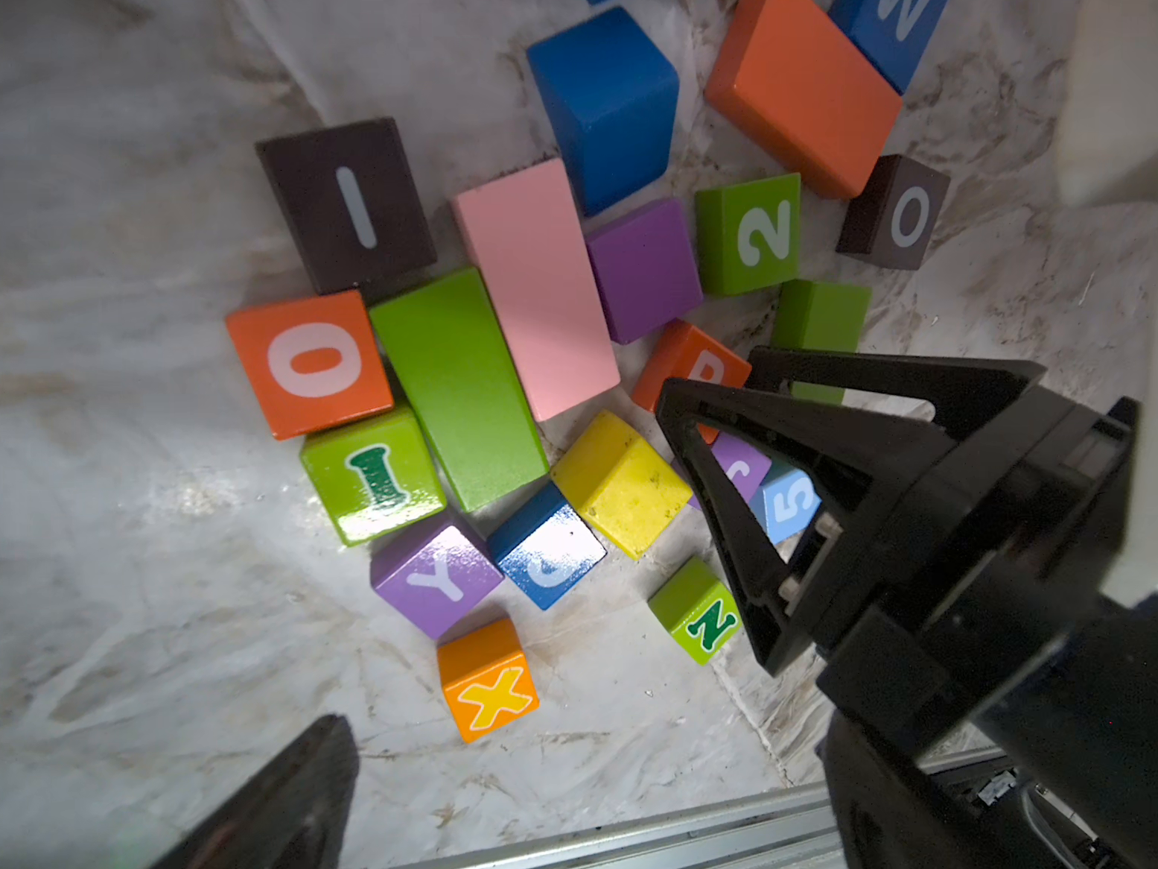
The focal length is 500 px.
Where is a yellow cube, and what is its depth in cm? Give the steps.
Position in the image: (616, 481)
Edges: (574, 445), (668, 525)
Size in the image = √((668 - 574)² + (525 - 445)²) = 123 px
Real size ≈ 3.8 cm
Distance = focal length · real size / size in the image = 500 · 3.8 / 123 = 15.4 cm
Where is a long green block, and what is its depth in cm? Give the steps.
Position in the image: (437, 329)
Edges: (421, 288), (508, 492)
Size in the image = √((508 - 421)² + (492 - 288)²) = 222 px
Real size ≈ 5.9 cm
Distance = focal length · real size / size in the image = 500 · 5.9 / 222 = 13.3 cm
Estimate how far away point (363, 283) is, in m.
0.120
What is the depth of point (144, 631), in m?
0.140
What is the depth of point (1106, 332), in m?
0.274
